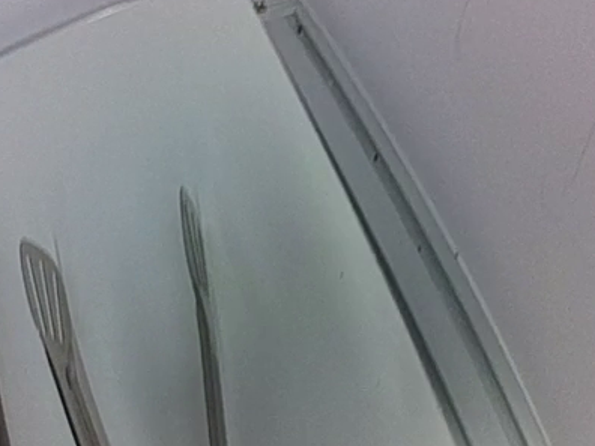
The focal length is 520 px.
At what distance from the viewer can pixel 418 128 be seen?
11.24 inches

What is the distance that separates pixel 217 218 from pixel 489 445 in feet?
0.64

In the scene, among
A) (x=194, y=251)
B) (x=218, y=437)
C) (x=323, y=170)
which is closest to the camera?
(x=218, y=437)

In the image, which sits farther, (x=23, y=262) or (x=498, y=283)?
(x=23, y=262)

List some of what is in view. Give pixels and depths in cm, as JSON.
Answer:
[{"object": "metal rail", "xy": [409, 266], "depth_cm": 28.7}]

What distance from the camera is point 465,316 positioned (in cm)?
27.3

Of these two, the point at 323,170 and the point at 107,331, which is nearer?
the point at 107,331

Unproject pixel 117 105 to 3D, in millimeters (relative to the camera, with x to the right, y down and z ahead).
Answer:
(-121, -81, 332)

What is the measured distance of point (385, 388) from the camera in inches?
9.47

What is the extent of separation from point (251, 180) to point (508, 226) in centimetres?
14.6

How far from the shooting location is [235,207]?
0.29 m

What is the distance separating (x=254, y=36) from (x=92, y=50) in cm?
12.5

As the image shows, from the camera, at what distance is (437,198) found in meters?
0.29

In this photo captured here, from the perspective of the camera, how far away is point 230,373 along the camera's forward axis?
247 millimetres

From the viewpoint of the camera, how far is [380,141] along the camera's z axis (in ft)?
1.07

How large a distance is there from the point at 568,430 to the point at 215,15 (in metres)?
0.36

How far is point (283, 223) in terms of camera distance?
28.5 centimetres

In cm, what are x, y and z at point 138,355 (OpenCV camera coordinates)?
(-8.2, 6.8, 25.3)
